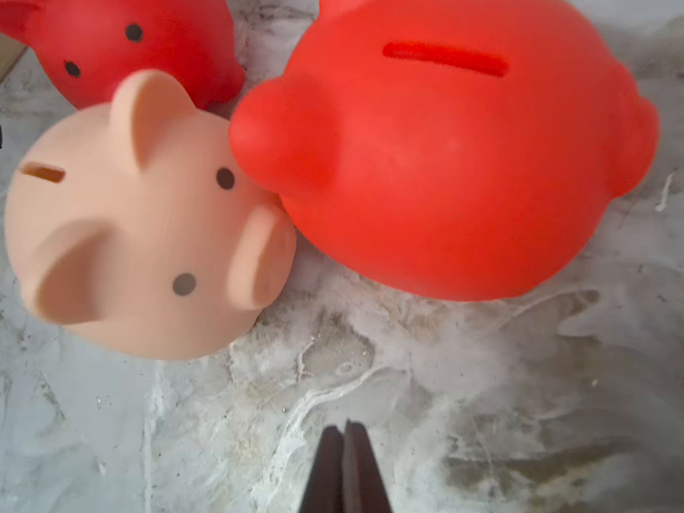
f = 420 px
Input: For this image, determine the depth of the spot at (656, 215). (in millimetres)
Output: The camera sees the spot at (656, 215) at a depth of 166 mm.
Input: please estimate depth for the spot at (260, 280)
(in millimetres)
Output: The spot at (260, 280) lies at roughly 157 mm from the camera.
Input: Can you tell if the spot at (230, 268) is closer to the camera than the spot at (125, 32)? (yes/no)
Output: Yes.
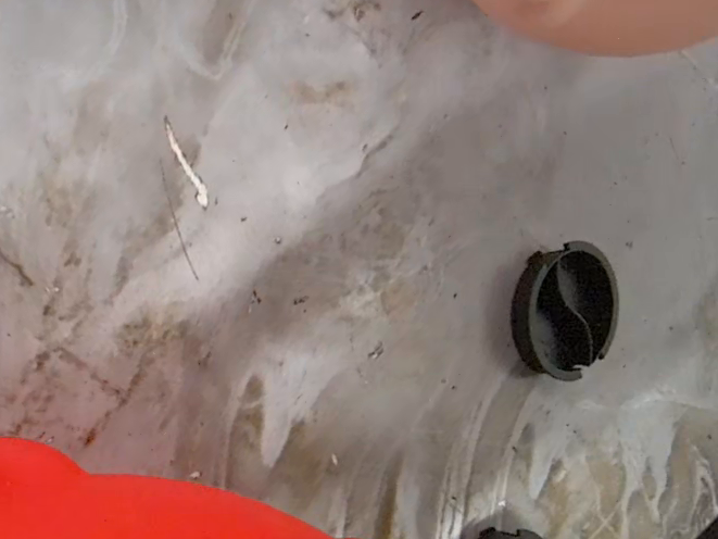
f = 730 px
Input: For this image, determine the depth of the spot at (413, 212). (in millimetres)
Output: The camera sees the spot at (413, 212) at a depth of 209 mm.
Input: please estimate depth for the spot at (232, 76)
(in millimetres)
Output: The spot at (232, 76) lies at roughly 176 mm from the camera.
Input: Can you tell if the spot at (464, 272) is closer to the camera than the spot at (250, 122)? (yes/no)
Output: No.
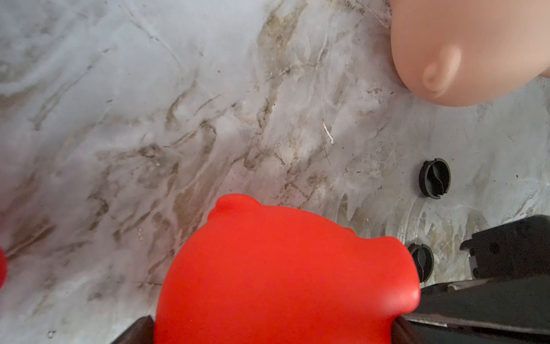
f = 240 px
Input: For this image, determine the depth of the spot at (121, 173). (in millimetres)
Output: The camera sees the spot at (121, 173) at a depth of 133 mm.
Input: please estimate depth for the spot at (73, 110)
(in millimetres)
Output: The spot at (73, 110) lies at roughly 126 mm from the camera.
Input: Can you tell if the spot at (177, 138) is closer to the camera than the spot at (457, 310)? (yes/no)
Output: No.
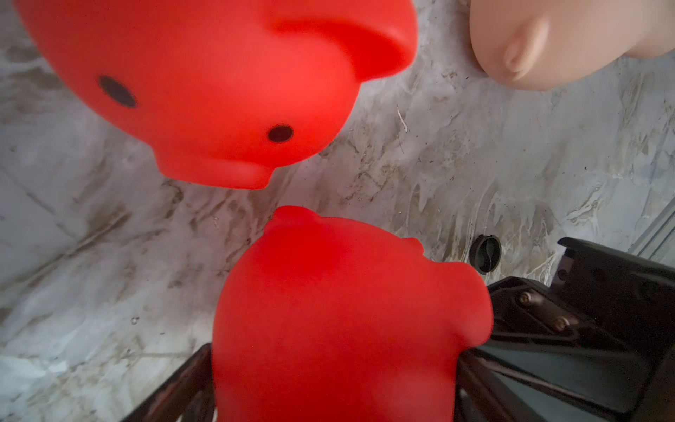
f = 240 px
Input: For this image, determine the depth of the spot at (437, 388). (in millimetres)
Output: The camera sees the spot at (437, 388) at a depth of 80 mm.
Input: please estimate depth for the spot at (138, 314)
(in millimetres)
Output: The spot at (138, 314) lies at roughly 128 mm from the camera.
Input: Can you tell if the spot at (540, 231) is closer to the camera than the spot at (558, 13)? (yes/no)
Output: No.
